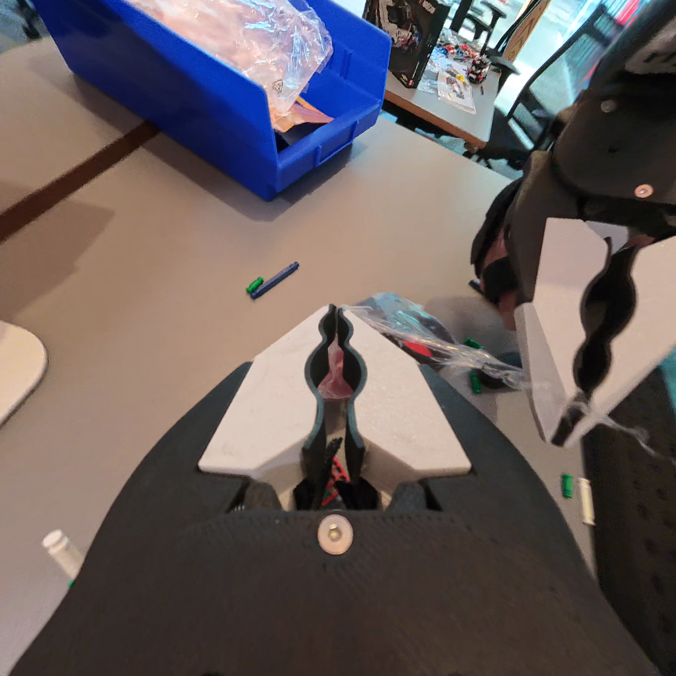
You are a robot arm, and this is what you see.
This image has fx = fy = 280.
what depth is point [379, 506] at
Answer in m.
Depth: 0.191m.
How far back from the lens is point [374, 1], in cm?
124.5cm or so.
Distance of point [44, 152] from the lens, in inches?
Roughly 9.9in from the viewpoint.
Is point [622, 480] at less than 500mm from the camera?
yep
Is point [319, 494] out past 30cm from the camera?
nope
